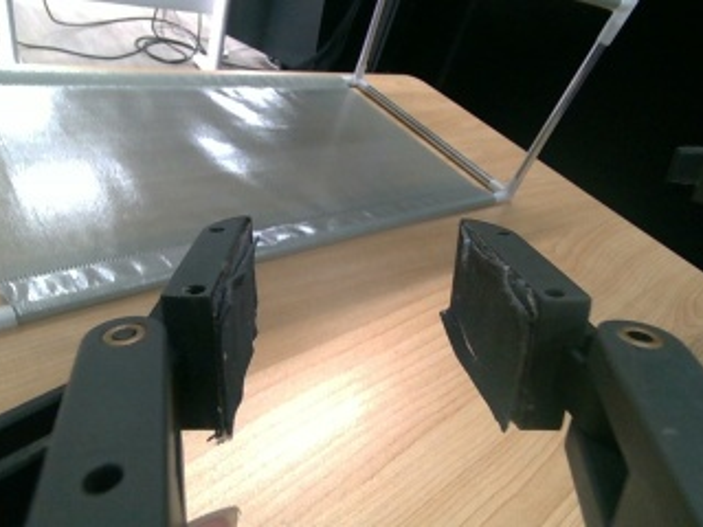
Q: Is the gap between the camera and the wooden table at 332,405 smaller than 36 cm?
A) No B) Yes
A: B) Yes
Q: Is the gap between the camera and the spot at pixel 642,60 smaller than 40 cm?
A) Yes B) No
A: B) No
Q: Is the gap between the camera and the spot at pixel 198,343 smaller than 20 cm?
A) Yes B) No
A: A) Yes
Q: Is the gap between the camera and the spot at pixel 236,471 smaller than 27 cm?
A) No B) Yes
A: B) Yes
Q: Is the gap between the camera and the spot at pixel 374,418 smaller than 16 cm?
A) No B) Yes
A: A) No
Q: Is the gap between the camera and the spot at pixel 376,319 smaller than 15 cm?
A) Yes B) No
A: B) No
